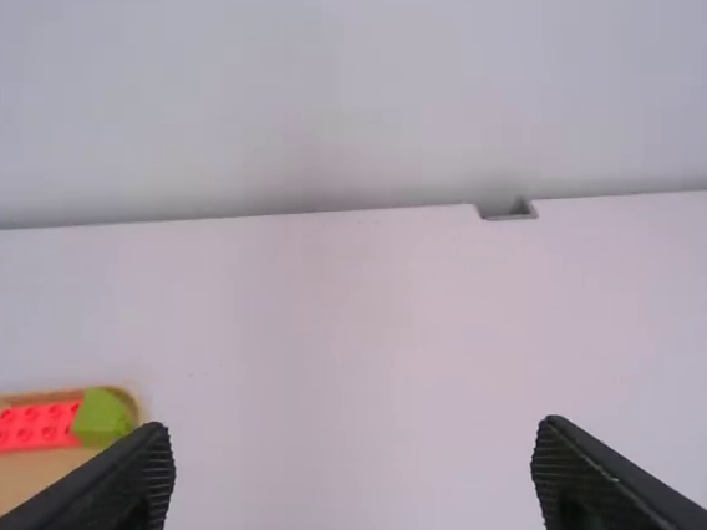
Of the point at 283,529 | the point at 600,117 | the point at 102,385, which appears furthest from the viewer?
the point at 600,117

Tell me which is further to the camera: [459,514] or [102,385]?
[102,385]

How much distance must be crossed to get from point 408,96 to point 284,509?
374 millimetres

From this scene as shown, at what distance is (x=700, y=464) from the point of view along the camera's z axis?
0.353m

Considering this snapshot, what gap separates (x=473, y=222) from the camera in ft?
1.740

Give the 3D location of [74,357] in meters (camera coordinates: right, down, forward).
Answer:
(-0.230, 0.076, 0.395)

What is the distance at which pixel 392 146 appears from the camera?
511 millimetres

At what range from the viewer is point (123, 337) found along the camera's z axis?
411 millimetres

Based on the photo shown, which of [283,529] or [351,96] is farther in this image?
[351,96]

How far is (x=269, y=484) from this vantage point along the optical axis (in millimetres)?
334

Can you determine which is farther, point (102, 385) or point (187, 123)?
point (187, 123)

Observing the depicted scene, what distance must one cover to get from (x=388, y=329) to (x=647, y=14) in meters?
0.374

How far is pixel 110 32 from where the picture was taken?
398 millimetres

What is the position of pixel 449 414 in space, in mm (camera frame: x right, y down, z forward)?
(74, 116, 374)

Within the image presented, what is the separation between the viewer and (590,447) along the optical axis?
0.077 metres

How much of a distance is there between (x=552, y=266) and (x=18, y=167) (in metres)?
0.538

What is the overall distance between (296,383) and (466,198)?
12.23 inches

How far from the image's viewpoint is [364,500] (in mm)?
329

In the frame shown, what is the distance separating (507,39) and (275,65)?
213 millimetres

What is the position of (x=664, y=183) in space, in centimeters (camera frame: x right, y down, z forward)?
(38.5, -10.1, 59.7)

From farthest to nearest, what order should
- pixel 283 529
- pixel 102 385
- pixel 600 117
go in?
1. pixel 600 117
2. pixel 102 385
3. pixel 283 529

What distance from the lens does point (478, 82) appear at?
0.472m

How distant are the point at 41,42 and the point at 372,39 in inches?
10.88
